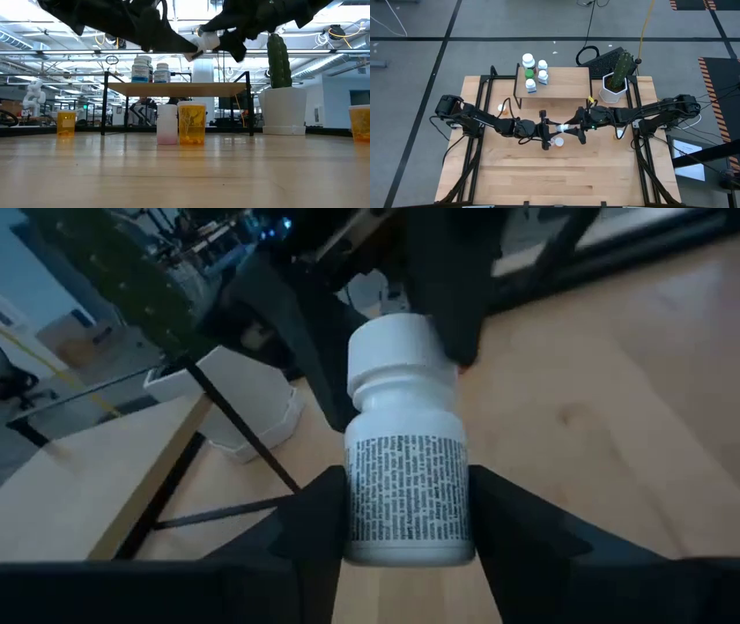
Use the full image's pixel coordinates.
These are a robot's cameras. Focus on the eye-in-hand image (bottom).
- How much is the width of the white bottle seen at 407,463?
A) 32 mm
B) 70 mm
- A
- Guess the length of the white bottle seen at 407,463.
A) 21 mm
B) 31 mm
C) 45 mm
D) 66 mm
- D
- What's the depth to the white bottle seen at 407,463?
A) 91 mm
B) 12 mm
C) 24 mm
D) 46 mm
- A
